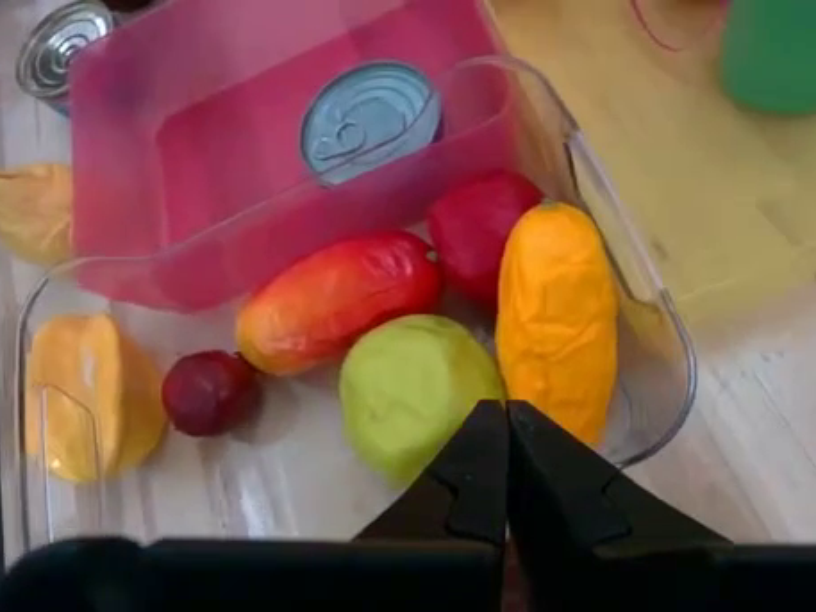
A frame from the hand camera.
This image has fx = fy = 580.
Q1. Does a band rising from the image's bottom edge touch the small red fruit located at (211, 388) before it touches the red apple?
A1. yes

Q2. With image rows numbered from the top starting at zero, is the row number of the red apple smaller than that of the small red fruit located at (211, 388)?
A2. yes

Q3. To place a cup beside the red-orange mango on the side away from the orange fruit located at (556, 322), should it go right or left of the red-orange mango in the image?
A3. left

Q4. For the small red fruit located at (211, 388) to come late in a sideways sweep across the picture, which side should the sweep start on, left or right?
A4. right

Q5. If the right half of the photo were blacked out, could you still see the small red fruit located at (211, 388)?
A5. yes

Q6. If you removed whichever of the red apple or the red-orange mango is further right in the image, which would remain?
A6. the red-orange mango

